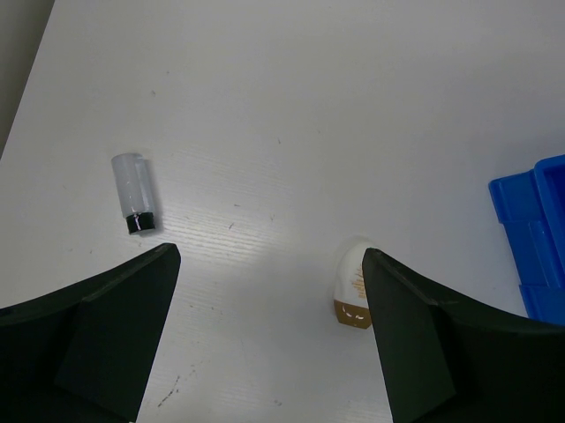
| closest between the spot at (350, 185) and the spot at (430, 301) | spot at (430, 301) |
| the spot at (96, 205) depth beyond the spot at (125, 278) (cm) | 31 |
| distance camera to the spot at (85, 121) (cm) | 42 |
| Distance (the spot at (80, 86), the spot at (125, 278)) (cm) | 43 |
| the spot at (96, 205) / the spot at (468, 41) distance (cm) | 53 |
| depth at the spot at (80, 86) (cm) | 43 |
